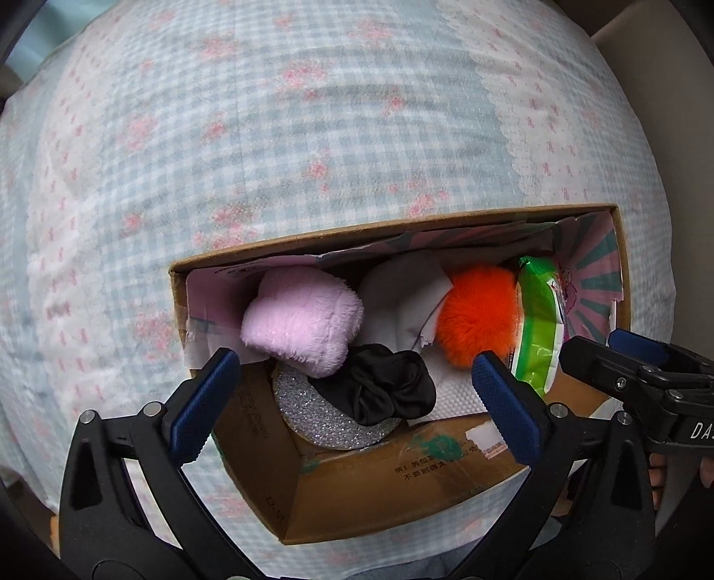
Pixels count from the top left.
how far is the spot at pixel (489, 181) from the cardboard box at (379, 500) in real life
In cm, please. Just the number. 28.0
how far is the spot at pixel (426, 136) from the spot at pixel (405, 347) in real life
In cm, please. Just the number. 18.1
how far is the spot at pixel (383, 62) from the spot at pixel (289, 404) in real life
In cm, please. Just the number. 31.8
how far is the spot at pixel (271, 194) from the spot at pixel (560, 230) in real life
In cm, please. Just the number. 27.4
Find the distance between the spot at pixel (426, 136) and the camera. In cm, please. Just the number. 22.1
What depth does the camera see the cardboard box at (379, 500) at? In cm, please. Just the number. 13.3
